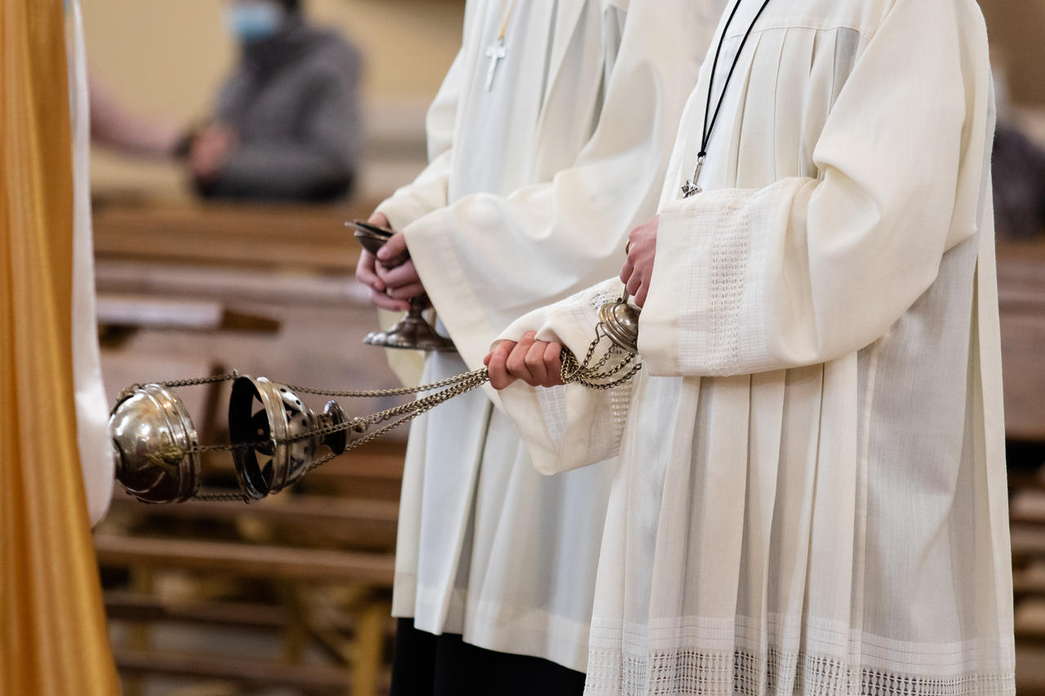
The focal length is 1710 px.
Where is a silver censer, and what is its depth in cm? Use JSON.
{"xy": [297, 428], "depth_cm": 174.4}
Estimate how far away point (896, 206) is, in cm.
158.5
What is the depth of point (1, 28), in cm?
159.8
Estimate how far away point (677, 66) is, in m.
2.059
